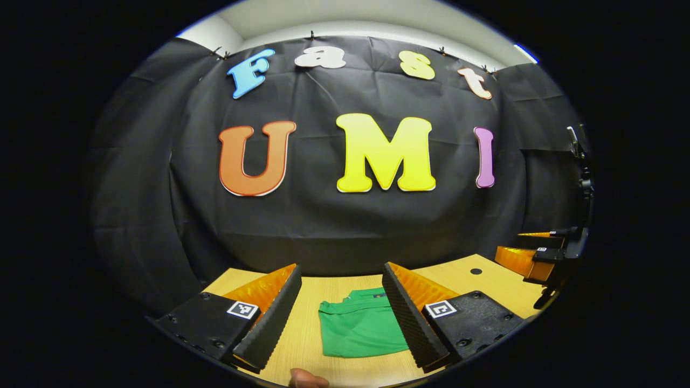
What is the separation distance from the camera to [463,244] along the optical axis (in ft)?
1.768

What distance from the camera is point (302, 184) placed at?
0.528 metres

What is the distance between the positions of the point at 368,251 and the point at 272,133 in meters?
0.563

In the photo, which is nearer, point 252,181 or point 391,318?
point 391,318

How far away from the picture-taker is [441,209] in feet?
1.766

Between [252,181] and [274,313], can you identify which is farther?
[252,181]

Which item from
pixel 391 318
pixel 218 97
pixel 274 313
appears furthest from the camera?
pixel 218 97

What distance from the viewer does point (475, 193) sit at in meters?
0.506

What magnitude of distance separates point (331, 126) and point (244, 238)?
1.718ft

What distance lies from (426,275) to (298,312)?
1.418ft

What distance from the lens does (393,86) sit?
1.786 ft

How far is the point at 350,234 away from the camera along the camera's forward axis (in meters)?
0.527

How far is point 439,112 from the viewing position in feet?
1.716

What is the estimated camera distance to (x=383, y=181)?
1.734 feet

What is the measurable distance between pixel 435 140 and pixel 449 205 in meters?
0.271

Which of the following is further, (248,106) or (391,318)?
(248,106)

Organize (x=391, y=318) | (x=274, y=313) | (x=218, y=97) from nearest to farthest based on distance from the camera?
(x=274, y=313) < (x=391, y=318) < (x=218, y=97)

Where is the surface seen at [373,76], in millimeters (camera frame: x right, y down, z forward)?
(126, -576, 547)

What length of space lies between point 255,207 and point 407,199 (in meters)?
0.496

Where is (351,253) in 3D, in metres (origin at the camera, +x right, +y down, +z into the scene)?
(0.024, 0.207, 0.536)

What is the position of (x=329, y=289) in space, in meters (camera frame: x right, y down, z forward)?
(-0.043, 0.317, 0.451)

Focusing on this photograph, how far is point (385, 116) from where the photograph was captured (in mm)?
535

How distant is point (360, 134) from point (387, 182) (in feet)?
0.651
